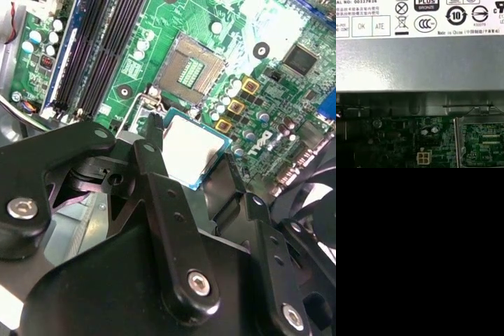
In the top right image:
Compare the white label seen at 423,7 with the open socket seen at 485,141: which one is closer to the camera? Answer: The white label.
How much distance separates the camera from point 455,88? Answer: 95 mm.
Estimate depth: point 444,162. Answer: 230 mm.
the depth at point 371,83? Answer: 101 mm.
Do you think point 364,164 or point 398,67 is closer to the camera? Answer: Point 398,67.
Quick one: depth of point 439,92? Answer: 101 mm.
